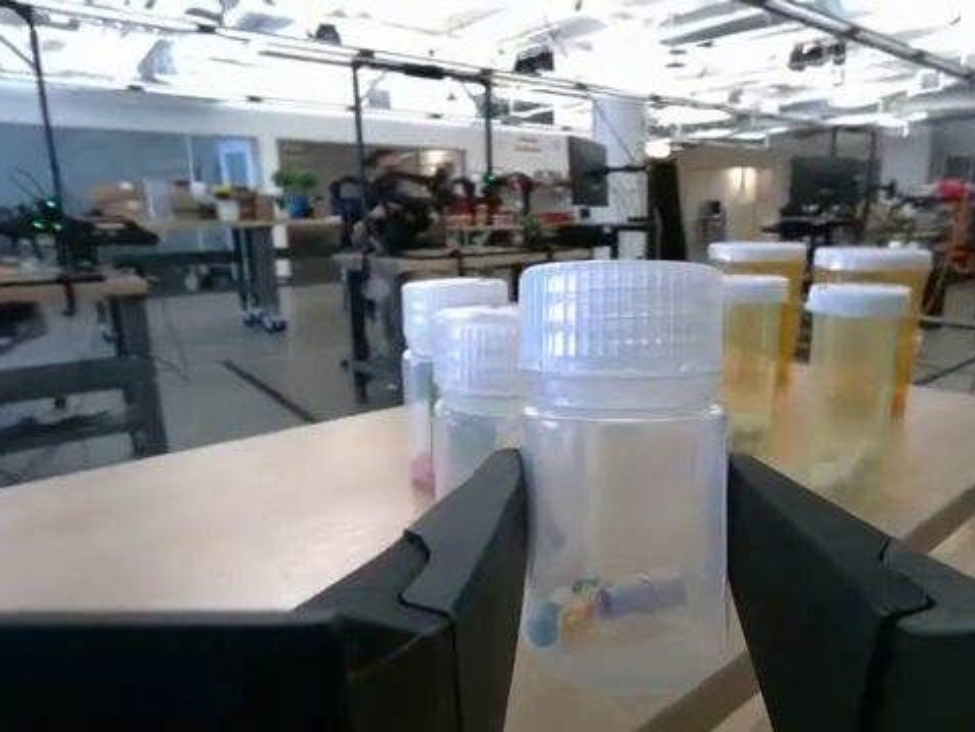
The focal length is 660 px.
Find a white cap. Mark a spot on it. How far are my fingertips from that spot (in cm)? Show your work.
Where the fingertips would meet: pixel (635, 486), depth ≈ 11.0 cm
White cap: pixel (848, 301), depth ≈ 18.8 cm
Ahead = object depth − fingertip depth = 18.8 − 11.0 = 7.8 cm
Right of the fingertips ≈ 6.8 cm
Down from the fingertips ≈ -3.9 cm
Straight-line distance = √(ahead² + right² + down²) = √(7.8² + 6.8² + (-3.9)²) = 11.1 cm
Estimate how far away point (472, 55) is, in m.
4.78
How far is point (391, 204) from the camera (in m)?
3.31
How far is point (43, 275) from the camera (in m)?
2.19
